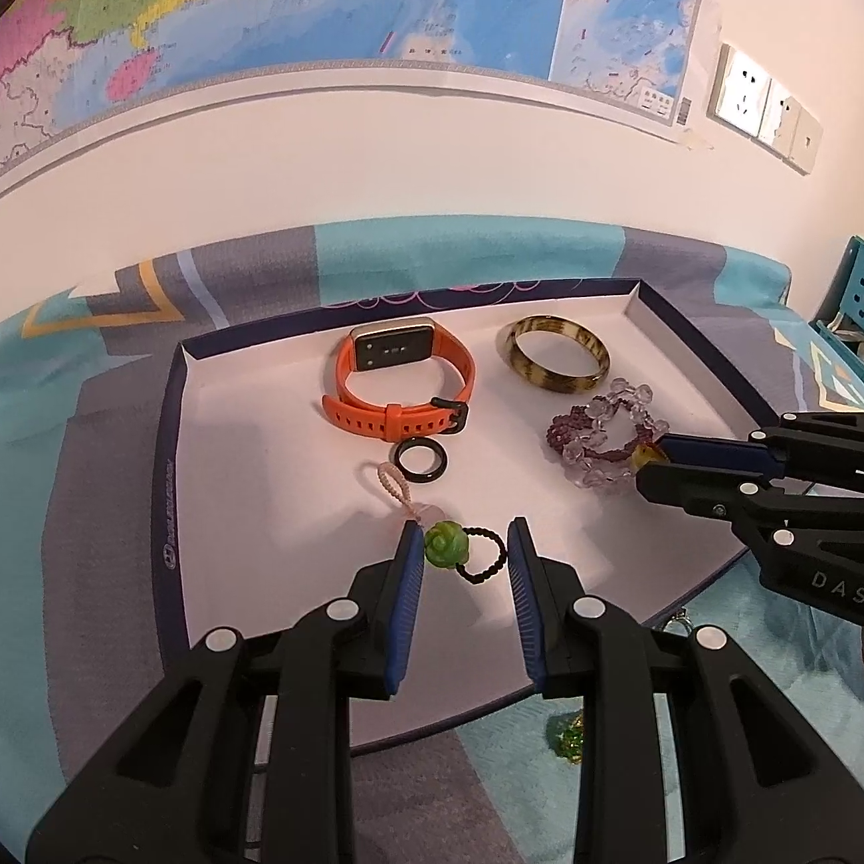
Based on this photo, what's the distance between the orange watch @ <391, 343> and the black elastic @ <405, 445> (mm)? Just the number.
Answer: 55
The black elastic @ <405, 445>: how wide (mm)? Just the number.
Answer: 21
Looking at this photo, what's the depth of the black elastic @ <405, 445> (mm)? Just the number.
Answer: 173
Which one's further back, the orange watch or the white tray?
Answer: orange watch
